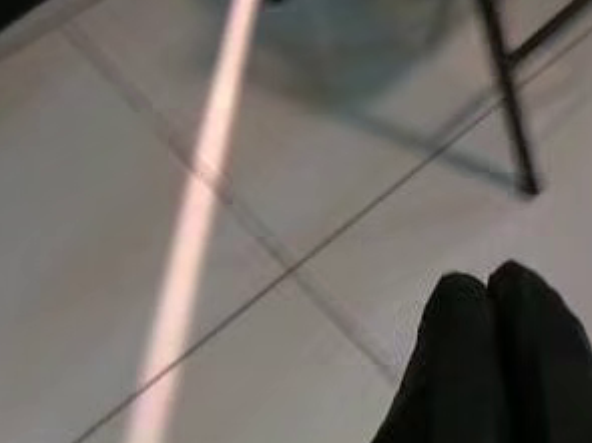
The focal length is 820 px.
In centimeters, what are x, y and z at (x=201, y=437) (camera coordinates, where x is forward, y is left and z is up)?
(81.3, 8.7, -20.7)

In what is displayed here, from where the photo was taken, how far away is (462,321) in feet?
0.268

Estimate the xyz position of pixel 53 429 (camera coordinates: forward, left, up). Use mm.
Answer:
(850, 231, -203)

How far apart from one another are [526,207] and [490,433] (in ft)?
2.623

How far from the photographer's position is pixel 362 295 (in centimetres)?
84.1

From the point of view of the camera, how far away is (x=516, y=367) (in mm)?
76

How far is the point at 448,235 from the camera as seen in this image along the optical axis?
0.846m

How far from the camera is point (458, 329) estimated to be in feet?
0.266

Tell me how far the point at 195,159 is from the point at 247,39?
0.591ft

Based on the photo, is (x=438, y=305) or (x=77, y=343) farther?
(x=77, y=343)

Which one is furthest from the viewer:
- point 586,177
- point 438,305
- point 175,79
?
point 175,79

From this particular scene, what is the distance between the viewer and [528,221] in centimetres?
82.6

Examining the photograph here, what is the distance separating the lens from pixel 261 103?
3.220ft

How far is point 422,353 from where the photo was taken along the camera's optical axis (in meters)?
0.085

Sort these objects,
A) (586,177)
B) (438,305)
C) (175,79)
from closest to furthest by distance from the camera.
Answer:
(438,305), (586,177), (175,79)

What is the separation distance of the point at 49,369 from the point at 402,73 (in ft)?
1.639

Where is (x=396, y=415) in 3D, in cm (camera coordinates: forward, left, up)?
(8.0, -1.0, -1.9)

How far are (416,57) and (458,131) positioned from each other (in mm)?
123

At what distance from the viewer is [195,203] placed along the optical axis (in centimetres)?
93.3

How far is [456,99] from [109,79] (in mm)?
427

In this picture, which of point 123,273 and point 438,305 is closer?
point 438,305

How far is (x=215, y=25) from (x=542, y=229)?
0.497m

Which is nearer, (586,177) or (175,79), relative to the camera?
(586,177)
